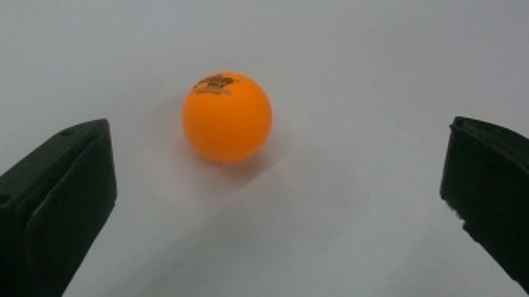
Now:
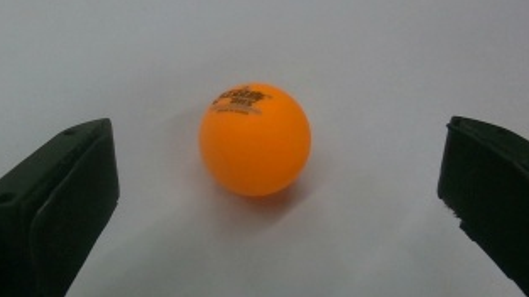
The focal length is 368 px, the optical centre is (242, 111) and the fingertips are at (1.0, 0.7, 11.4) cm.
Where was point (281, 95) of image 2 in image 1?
[247, 80]
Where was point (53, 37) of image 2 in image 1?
[52, 39]
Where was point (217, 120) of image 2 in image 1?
[196, 100]
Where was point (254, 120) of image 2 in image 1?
[225, 99]
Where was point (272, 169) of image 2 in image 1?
[240, 138]
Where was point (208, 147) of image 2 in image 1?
[189, 122]
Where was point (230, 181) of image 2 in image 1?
[207, 149]
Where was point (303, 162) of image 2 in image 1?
[266, 135]
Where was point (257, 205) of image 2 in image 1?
[230, 171]
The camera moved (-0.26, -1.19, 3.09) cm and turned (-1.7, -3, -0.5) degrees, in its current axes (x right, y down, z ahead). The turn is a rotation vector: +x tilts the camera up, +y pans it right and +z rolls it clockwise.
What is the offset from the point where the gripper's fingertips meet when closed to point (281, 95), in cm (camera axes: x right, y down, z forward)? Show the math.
In image 1: (247, 80)
Lens distortion: small
With the camera's turn undone = (247, 80) rotated by (1.7, 3, 0.5) degrees = (267, 69)
Parallax in y = 69 − 95 = -26 px
Pixels from centre = 69 − 111 = -42 px
Depth = (focal length × move down − pixels from centre × move ahead) / parallax = (368 × (-1.19) − (-42) × 3.09) / (-26) = (-437.92 − (-129.78)) / (-26) = -308.14 / (-26) = 11.9 cm
Right of the camera = (x − centre x) × depth / focal length = (281 − 242) × 11.9 / 368 = 1.3 cm
Down from the camera = (y − centre y) × depth / focal length = (95 − 111) × 11.9 / 368 = -0.5 cm
From the fingertips = (right, down, depth) − fingertips = (1.3, -0.5, 11.9) − (1.0, 0.7, 11.4) = (0.3, -1.2, 0.5) cm
Is that point where the fingertips would close? maybe
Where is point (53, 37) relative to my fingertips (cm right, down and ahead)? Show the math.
In image 1: (52, 39)
Lens distortion: small
With the camera's turn undone = (52, 39) rotated by (1.7, 3, 0.5) degrees = (75, 28)
Parallax in x = 75 − 53 = 22 px
Pixels from centre = 75 − 242 = -167 px
Depth = (focal length × move right − pixels from centre × move ahead) / parallax = (368 × (-0.26) − (-167) × 3.09) / 22 = (-95.68 − (-516.03)) / 22 = 420.35 / 22 = 19.1 cm
Right of the camera = (x − centre x) × depth / focal length = (53 − 242) × 19.1 / 368 = -9.8 cm
Down from the camera = (y − centre y) × depth / focal length = (37 − 111) × 19.1 / 368 = -3.8 cm
From the fingertips = (right, down, depth) − fingertips = (-9.8, -3.8, 19.1) − (1.0, 0.7, 11.4) = (-10.8, -4.5, 7.7) cm
Is that point where the fingertips would close? no
